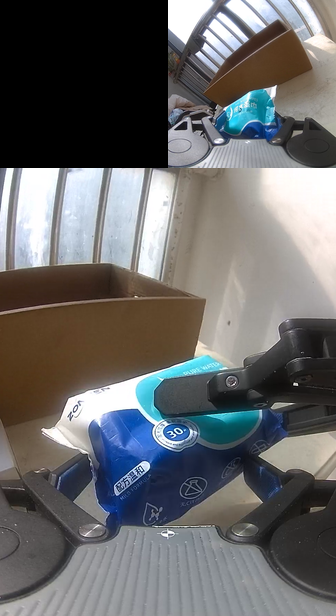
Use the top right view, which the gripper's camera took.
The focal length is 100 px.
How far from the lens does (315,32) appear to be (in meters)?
0.585

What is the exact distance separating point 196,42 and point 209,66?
0.323 meters

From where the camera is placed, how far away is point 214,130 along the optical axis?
0.067 m

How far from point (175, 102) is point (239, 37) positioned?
725 mm

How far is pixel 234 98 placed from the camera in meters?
0.348

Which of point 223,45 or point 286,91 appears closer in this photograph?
point 286,91

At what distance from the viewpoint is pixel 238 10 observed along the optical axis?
1.959ft

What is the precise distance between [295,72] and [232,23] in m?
0.687

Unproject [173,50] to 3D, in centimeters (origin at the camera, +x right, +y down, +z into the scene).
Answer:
(-108.3, -48.5, 98.0)

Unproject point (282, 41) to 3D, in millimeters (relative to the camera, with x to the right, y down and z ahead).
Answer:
(67, -93, 193)

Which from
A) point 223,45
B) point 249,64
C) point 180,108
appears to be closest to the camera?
point 249,64

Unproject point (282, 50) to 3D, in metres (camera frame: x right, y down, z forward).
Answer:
(0.069, -0.078, 0.207)

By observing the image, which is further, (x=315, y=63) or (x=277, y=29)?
(x=277, y=29)

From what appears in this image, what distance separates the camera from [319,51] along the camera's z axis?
23.8 centimetres

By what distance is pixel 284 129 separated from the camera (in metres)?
0.069

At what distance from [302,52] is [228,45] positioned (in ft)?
2.338

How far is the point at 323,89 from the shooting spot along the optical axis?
16.5 cm

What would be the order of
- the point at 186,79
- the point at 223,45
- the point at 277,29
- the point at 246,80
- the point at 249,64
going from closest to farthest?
the point at 249,64 < the point at 246,80 < the point at 277,29 < the point at 223,45 < the point at 186,79

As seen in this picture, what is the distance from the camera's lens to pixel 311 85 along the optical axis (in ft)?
0.638

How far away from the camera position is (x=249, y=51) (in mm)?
508

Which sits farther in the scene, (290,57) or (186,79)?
(186,79)

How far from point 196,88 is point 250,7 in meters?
1.336

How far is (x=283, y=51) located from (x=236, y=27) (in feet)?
2.142
